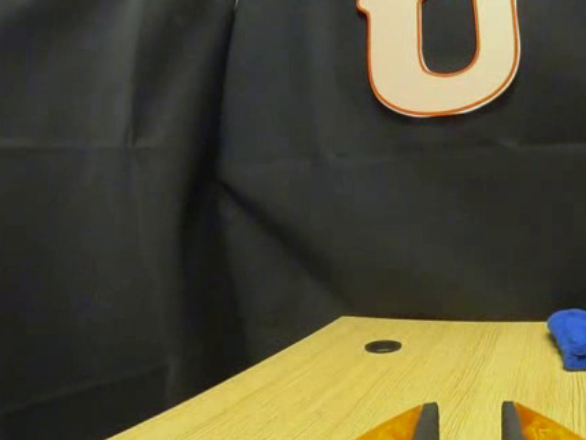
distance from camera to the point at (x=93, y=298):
641 millimeters
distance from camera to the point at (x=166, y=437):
415 millimeters
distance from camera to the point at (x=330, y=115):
813 millimeters
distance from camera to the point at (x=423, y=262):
721 millimeters
